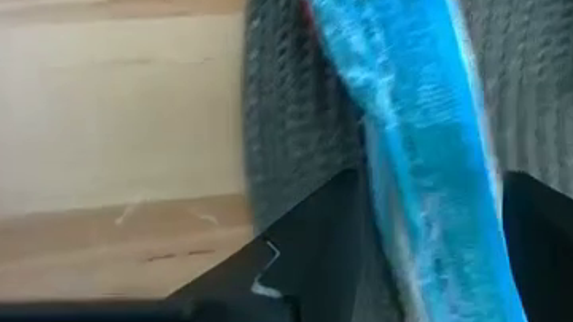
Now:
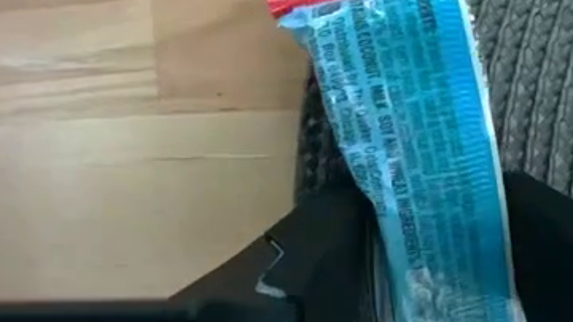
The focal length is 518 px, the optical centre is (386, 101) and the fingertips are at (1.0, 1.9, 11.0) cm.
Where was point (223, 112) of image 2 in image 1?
[171, 16]
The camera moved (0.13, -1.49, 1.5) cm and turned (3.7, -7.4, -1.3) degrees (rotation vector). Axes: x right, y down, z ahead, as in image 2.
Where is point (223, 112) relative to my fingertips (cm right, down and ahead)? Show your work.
In image 1: (171, 16)
Lens distortion: small
Without the rotation = (171, 16) rotated by (-3.7, 7.4, 1.3) degrees = (249, 49)
Disparity in y = 49 - 112 = -63 px
Pixels from centre = 49 - 101 = -52 px
Depth = (focal length × move down - pixels from centre × move ahead) / disparity = (518 × (-1.49) - (-52) × 1.5) / (-63) = (-771.82 - (-78)) / (-63) = -693.82 / (-63) = 11.0 cm
Right of the camera = (x - centre x) × depth / focal length = (223 - 386) × 11.0 / 518 = -3.5 cm
Down from the camera = (y - centre y) × depth / focal length = (112 - 101) × 11.0 / 518 = 0.2 cm
From the fingertips = (right, down, depth) - fingertips = (-3.5, 0.2, 11.0) - (1.0, 1.9, 11.0) = (-4.5, -1.7, 0.0) cm
Between the fingers? maybe
